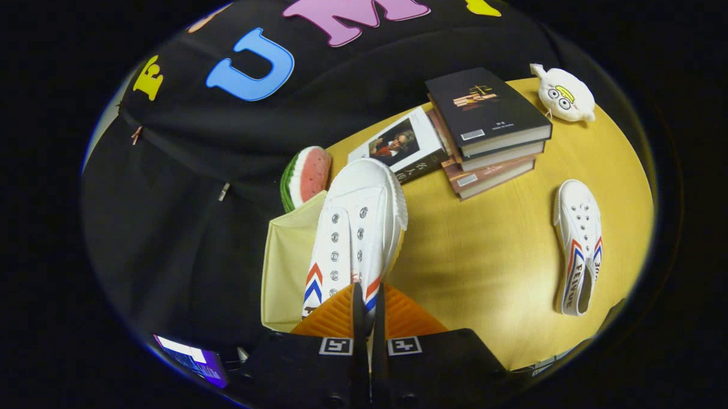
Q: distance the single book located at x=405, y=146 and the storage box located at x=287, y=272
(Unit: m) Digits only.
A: 0.425
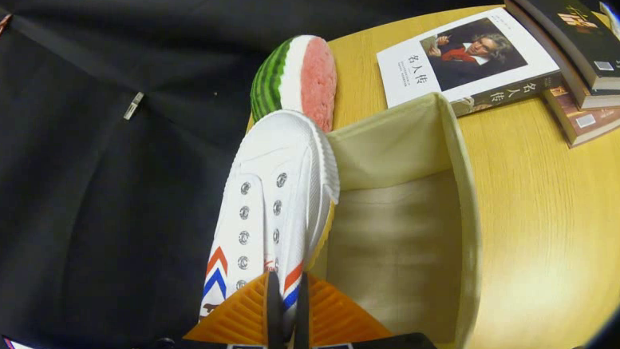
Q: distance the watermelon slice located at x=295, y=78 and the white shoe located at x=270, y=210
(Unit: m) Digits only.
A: 0.333
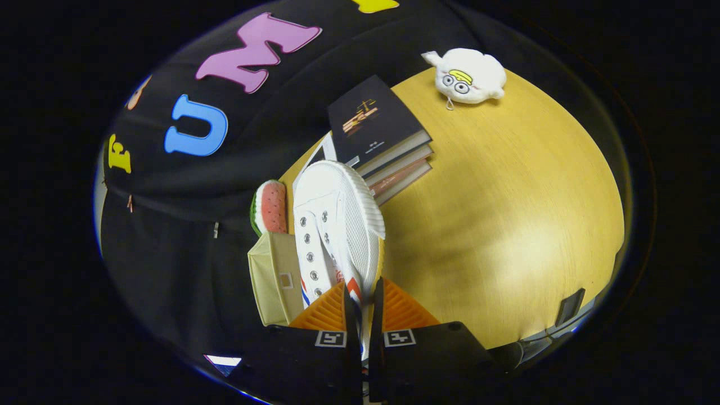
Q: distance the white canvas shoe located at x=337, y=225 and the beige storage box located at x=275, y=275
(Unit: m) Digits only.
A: 0.289
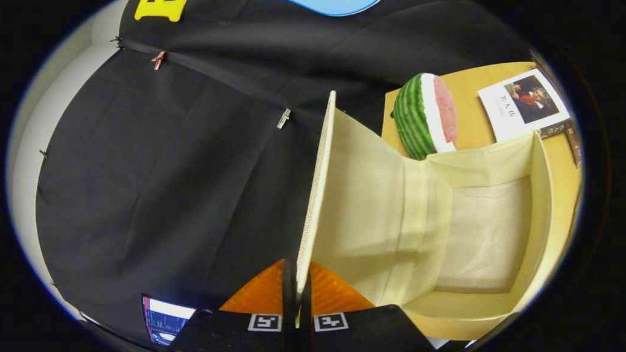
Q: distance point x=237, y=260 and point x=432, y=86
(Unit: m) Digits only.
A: 1.020
